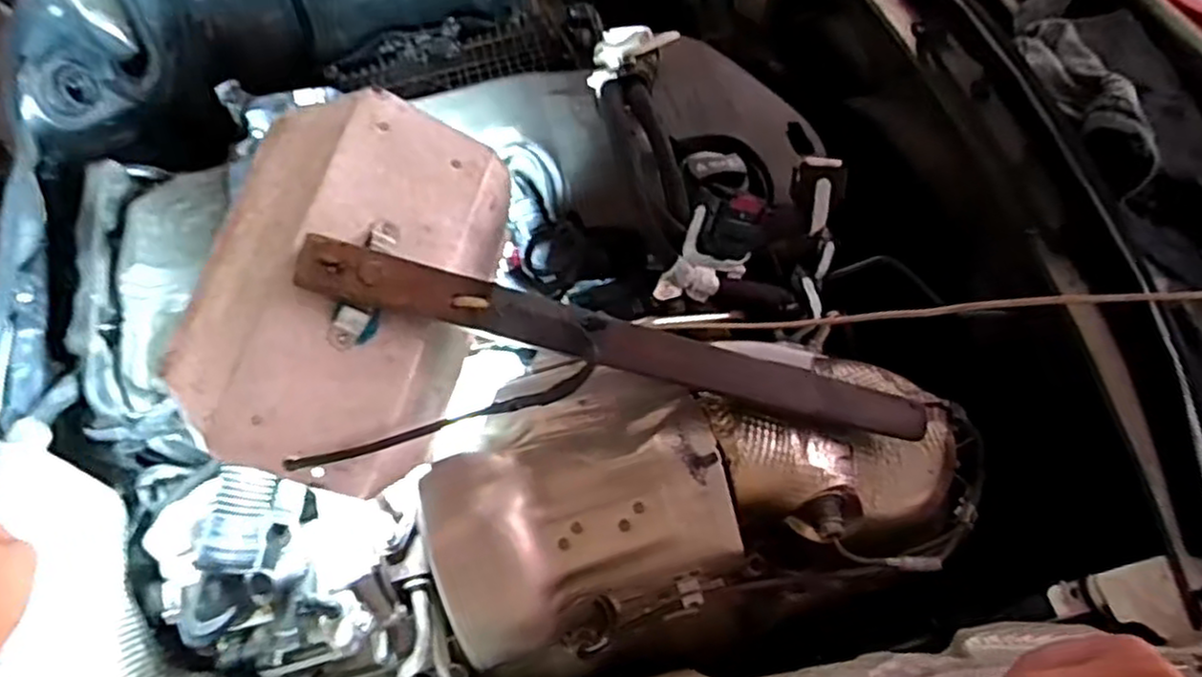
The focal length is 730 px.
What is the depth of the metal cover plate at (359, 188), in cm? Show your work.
Endpoints: (408, 102), (263, 471)
Actual size ~ 23.8 cm
Apparent size = sqrt((408 - 263)**2 + (471 - 102)**2) = 396 px
Depth = focal length * actual size / apparent size = 730 * 23.8 / 396 = 43.9 cm
